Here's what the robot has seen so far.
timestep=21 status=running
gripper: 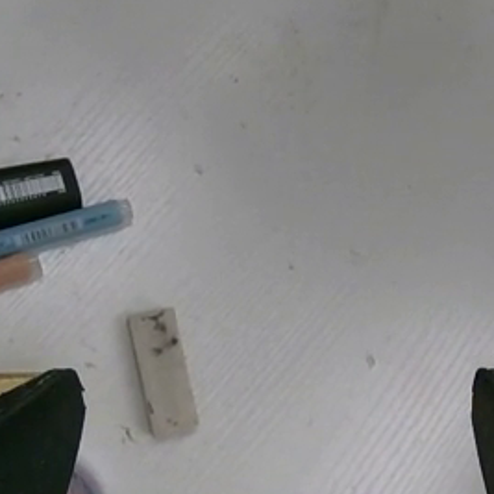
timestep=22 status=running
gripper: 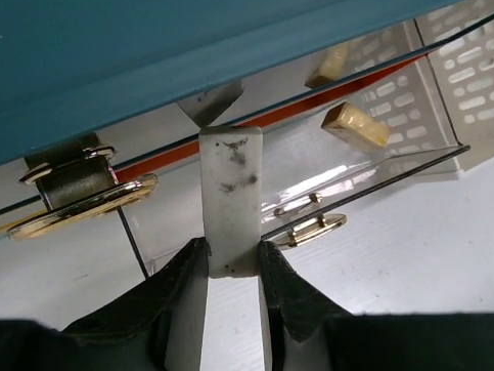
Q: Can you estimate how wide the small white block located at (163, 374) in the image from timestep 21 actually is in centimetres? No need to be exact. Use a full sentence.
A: The breadth of the small white block located at (163, 374) in the image from timestep 21 is about 2 cm.
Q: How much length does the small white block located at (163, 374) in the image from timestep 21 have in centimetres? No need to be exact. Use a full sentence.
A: A ruler laid along the small white block located at (163, 374) in the image from timestep 21 would read about 6 cm.
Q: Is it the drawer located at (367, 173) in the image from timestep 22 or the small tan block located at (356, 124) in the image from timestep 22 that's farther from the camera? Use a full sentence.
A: For the drawer located at (367, 173) in the image from timestep 22 versus the small tan block located at (356, 124) in the image from timestep 22, the deeper object is the drawer.
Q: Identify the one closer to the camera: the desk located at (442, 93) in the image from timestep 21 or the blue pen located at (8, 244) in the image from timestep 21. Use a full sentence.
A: Comparing how far the desk located at (442, 93) in the image from timestep 21 and the blue pen located at (8, 244) in the image from timestep 21 are from the camera, the nearer is the blue pen.
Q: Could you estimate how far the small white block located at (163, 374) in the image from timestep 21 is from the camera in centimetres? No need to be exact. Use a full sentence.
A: The estimated depth of the small white block located at (163, 374) in the image from timestep 21 from the camera is 32 cm.
